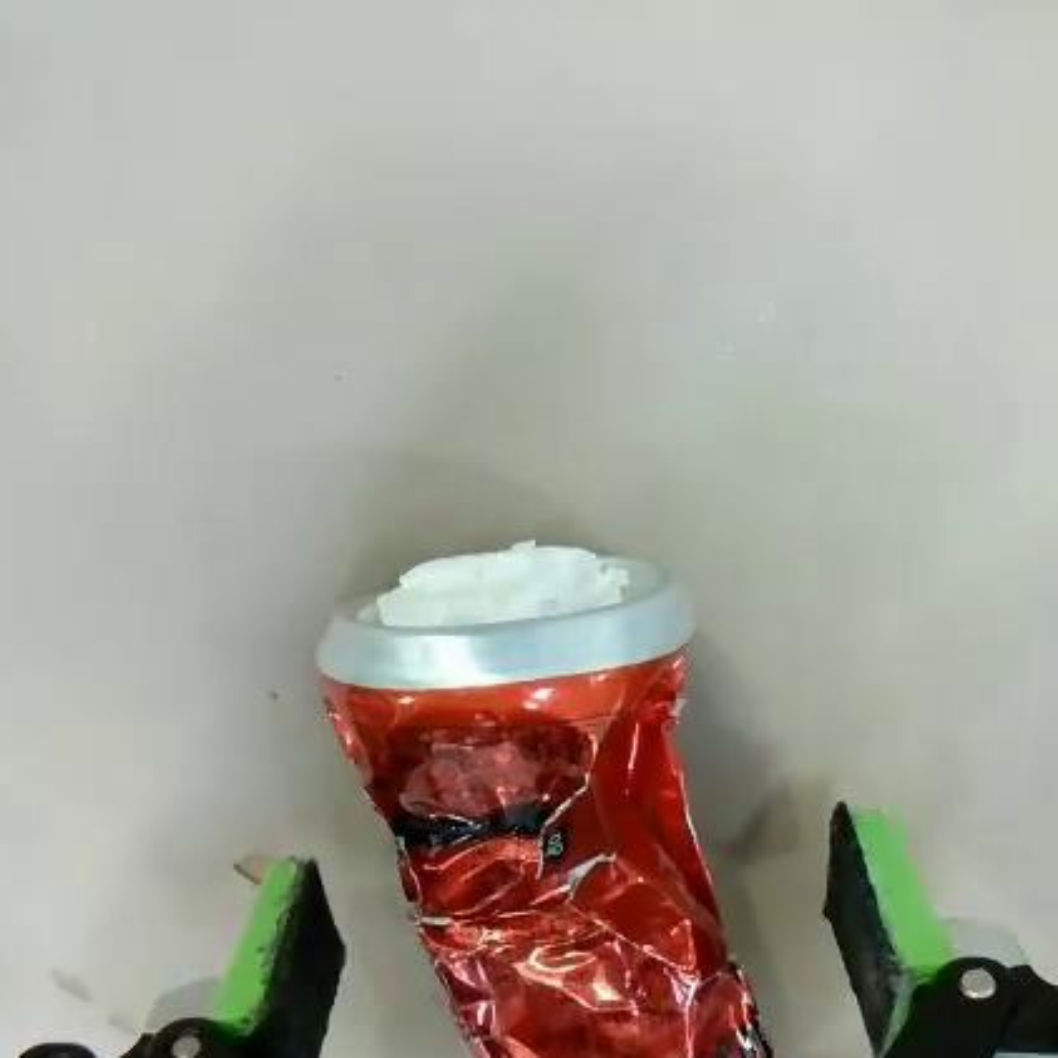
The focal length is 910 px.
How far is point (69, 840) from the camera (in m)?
0.16
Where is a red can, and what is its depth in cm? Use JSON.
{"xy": [523, 853], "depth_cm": 11.5}
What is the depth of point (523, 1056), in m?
0.12
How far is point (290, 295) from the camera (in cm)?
13.3
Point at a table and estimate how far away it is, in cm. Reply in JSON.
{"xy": [109, 378], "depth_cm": 13.5}
